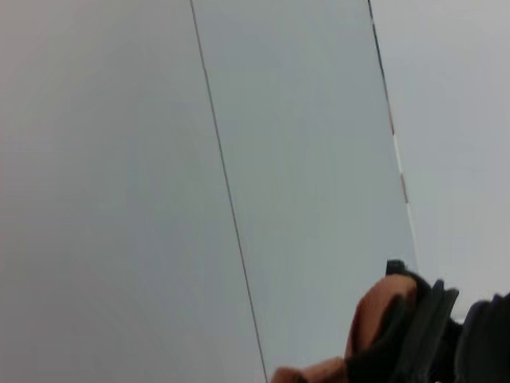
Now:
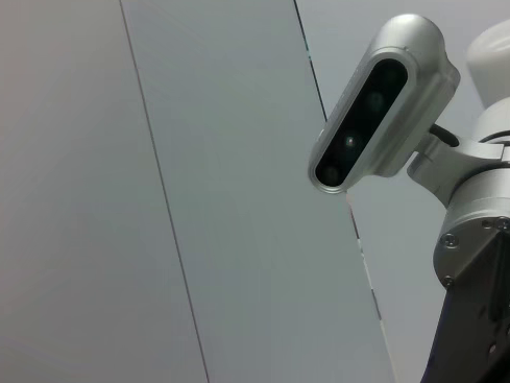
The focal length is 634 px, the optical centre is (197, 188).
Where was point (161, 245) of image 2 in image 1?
[198, 113]
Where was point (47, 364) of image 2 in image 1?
[92, 214]
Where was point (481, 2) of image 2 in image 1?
out of view
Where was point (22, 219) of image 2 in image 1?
[67, 77]
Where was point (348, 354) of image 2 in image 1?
[372, 231]
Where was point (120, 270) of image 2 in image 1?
[159, 134]
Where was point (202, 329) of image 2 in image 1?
[235, 196]
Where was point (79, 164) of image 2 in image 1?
[120, 26]
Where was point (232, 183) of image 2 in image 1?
[269, 57]
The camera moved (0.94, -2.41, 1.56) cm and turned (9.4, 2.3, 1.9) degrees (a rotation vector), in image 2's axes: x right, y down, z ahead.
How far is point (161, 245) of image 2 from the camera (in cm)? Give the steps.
Same point in image 1: (198, 113)
Lens distortion: small
Without the rotation = (198, 113) rotated by (-9.4, -2.3, -1.9) degrees = (172, 218)
Shift in y = 218 - 245 = -27 px
Pixels from centre = 218 - 188 = 30 px
Depth = (focal length · move down - pixels from centre · move ahead) / shift = (634 · (-2.41) - 30 · 1.56) / (-27) = (-1527.94 - 46.8) / (-27) = -1574.74 / (-27) = 58.3 cm
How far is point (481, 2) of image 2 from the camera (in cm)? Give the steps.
Same point in image 1: out of view, so can't triangulate
Depth by eye ≈ 78.2 cm
